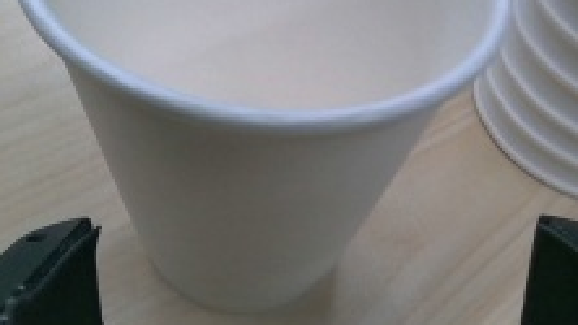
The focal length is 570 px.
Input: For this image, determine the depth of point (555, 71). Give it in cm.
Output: About 18.2 centimeters.
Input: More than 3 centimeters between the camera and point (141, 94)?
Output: Yep
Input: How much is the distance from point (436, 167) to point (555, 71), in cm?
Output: It comes to 4.8 centimeters.
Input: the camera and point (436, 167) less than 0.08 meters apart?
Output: Nope
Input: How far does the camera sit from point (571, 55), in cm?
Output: Somewhere near 17.8 centimeters.
